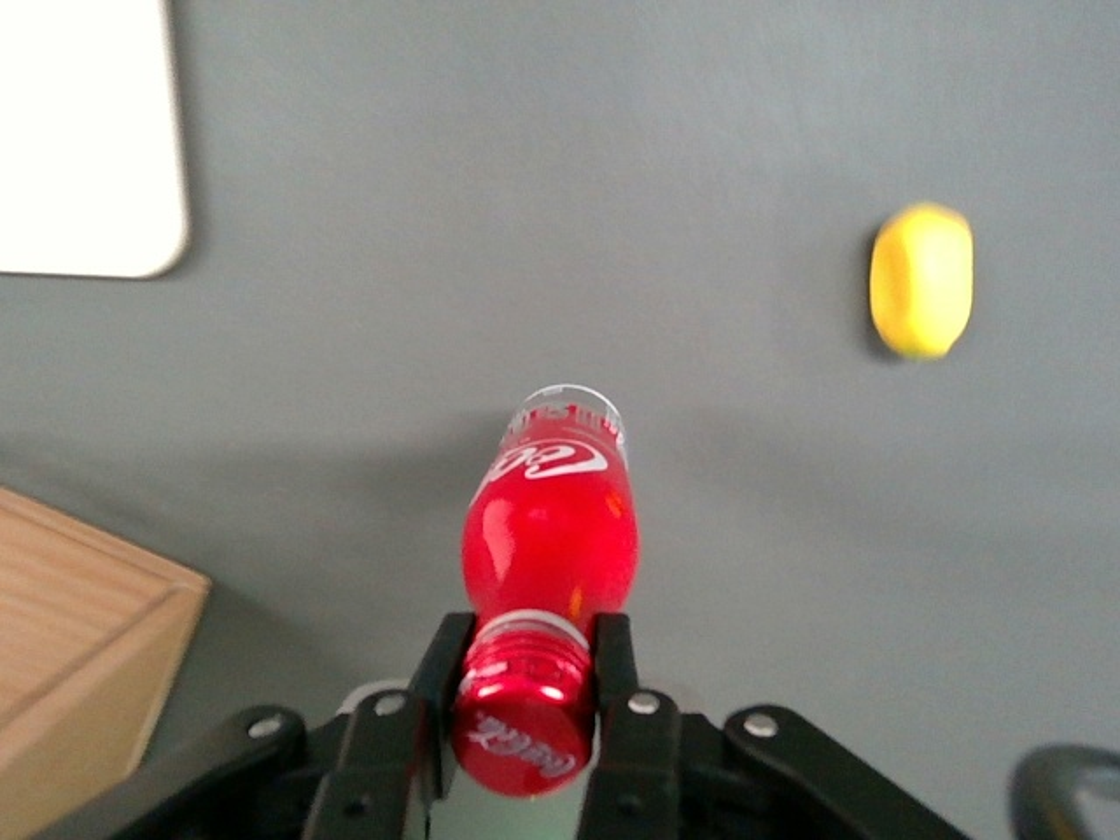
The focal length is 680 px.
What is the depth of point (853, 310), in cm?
41.5
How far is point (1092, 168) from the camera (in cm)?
39.6
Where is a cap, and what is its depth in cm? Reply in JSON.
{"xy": [522, 730], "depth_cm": 11.8}
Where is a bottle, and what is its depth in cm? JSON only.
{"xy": [550, 529], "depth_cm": 16.1}
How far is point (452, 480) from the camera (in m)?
0.437
